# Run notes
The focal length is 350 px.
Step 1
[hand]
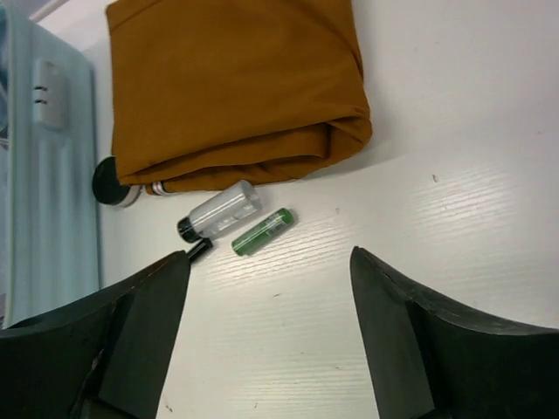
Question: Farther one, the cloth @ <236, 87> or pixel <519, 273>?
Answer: The cloth @ <236, 87>

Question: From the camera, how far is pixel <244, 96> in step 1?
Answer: Approx. 319 millimetres

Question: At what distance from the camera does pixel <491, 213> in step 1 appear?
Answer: Approx. 283 millimetres

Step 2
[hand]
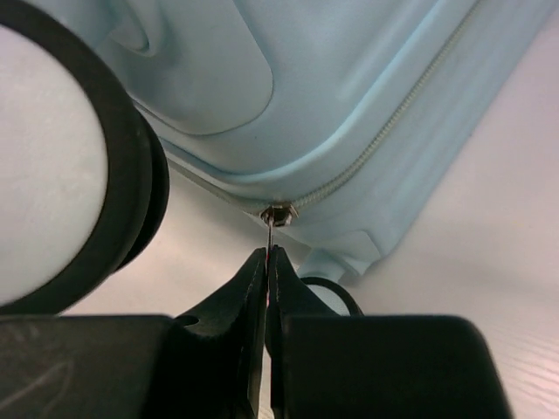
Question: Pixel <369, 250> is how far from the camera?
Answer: Approx. 204 millimetres

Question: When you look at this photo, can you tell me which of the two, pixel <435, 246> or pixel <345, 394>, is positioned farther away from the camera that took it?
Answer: Pixel <435, 246>

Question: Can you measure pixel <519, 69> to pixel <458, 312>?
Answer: Approx. 185 millimetres

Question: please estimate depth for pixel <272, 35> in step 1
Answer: Approx. 330 millimetres

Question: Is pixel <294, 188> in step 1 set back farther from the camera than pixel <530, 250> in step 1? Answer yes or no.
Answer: Yes

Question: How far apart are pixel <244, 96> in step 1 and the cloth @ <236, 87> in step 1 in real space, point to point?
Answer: Approx. 14 millimetres

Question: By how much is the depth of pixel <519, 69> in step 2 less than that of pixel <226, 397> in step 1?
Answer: 108 millimetres

